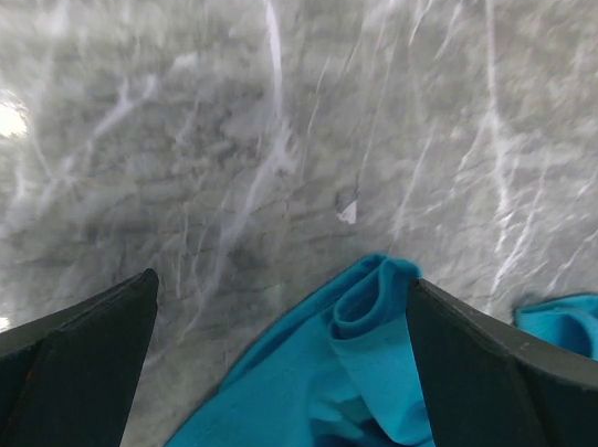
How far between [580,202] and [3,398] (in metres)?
0.28

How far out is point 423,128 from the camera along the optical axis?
0.630 feet

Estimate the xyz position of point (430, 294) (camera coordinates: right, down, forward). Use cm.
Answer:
(3.8, 2.1, 12.6)

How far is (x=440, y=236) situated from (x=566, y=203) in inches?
3.69

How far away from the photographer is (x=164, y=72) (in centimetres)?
14.3

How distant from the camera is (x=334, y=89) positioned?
17.0cm

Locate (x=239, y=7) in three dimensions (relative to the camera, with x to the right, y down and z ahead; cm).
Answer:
(-2.0, -7.4, 14.9)

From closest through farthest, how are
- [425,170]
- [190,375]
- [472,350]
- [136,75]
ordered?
1. [472,350]
2. [136,75]
3. [190,375]
4. [425,170]

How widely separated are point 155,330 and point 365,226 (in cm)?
9.5

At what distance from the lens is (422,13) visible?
181 millimetres

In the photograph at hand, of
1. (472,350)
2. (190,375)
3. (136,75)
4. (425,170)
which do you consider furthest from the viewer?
(425,170)

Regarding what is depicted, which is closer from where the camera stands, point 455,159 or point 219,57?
point 219,57

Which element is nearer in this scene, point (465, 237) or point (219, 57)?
point (219, 57)

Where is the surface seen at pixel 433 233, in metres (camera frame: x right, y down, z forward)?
(0.064, 0.005, 0.206)

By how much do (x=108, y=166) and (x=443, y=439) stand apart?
0.421ft

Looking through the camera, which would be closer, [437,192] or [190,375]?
[190,375]

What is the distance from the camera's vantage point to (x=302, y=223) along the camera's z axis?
0.574 ft

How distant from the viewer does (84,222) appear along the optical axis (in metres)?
0.14

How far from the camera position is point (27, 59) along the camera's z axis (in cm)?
12.6

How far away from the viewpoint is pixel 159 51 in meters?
0.14

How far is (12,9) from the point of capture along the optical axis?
12.3cm

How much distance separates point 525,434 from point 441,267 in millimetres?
146
